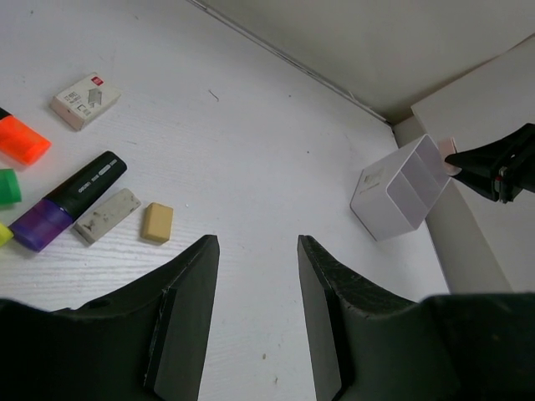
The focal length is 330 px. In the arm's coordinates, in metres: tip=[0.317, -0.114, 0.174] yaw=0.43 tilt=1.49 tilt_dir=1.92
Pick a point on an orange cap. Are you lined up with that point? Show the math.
Orange cap: pixel (21, 142)
Spot straight below the gripper: (123, 313)
Gap right in the image ≈ -0.108 m
Gap up in the image ≈ 0.103 m
Image right, in the arm's axes = (cos(yaw), sin(yaw)) = (cos(0.43), sin(0.43)) = (0.909, 0.417)
Image up, in the arm's axes = (-sin(yaw), cos(yaw)) = (-0.417, 0.909)
Move = gap right * image right + gap up * image up = -0.108 * (0.909, 0.417) + 0.103 * (-0.417, 0.909) = (-0.141, 0.049) m
New position = tip + move = (0.317, -0.114) + (-0.141, 0.049) = (0.176, -0.065) m
Distance to move = sqrt((-0.141)^2 + 0.049^2) = 0.149 m
Lined up (within 0.02 m)? 0.149 >= 0.02, so no
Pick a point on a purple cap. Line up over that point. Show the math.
Purple cap: pixel (36, 229)
Spot straight below the gripper: (123, 313)
Gap right in the image ≈ -0.077 m
Gap up in the image ≈ 0.041 m
Image right, in the arm's axes = (cos(yaw), sin(yaw)) = (cos(0.43), sin(0.43)) = (0.909, 0.417)
Image up, in the arm's axes = (-sin(yaw), cos(yaw)) = (-0.417, 0.909)
Move = gap right * image right + gap up * image up = -0.077 * (0.909, 0.417) + 0.041 * (-0.417, 0.909) = (-0.087, 0.005) m
New position = tip + move = (0.317, -0.114) + (-0.087, 0.005) = (0.230, -0.109) m
Distance to move = sqrt((-0.087)^2 + 0.005^2) = 0.087 m
Lined up already (within 0.02 m)? 0.087 >= 0.02, so no
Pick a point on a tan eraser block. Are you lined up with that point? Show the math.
Tan eraser block: pixel (159, 215)
Spot straight below the gripper: (123, 313)
Gap right in the image ≈ 0.008 m
Gap up in the image ≈ 0.087 m
Image right, in the arm's axes = (cos(yaw), sin(yaw)) = (cos(0.43), sin(0.43)) = (0.909, 0.417)
Image up, in the arm's axes = (-sin(yaw), cos(yaw)) = (-0.417, 0.909)
Move = gap right * image right + gap up * image up = 0.008 * (0.909, 0.417) + 0.087 * (-0.417, 0.909) = (-0.029, 0.082) m
New position = tip + move = (0.317, -0.114) + (-0.029, 0.082) = (0.288, -0.032) m
Distance to move = sqrt((-0.029)^2 + 0.082^2) = 0.087 m
Lined up (within 0.02 m)? 0.087 >= 0.02, so no
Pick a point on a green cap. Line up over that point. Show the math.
Green cap: pixel (10, 190)
Spot straight below the gripper: (123, 313)
Gap right in the image ≈ -0.101 m
Gap up in the image ≈ 0.064 m
Image right, in the arm's axes = (cos(yaw), sin(yaw)) = (cos(0.43), sin(0.43)) = (0.909, 0.417)
Image up, in the arm's axes = (-sin(yaw), cos(yaw)) = (-0.417, 0.909)
Move = gap right * image right + gap up * image up = -0.101 * (0.909, 0.417) + 0.064 * (-0.417, 0.909) = (-0.118, 0.016) m
New position = tip + move = (0.317, -0.114) + (-0.118, 0.016) = (0.199, -0.098) m
Distance to move = sqrt((-0.118)^2 + 0.016^2) = 0.119 m
Lined up already (within 0.02 m)? 0.119 >= 0.02, so no
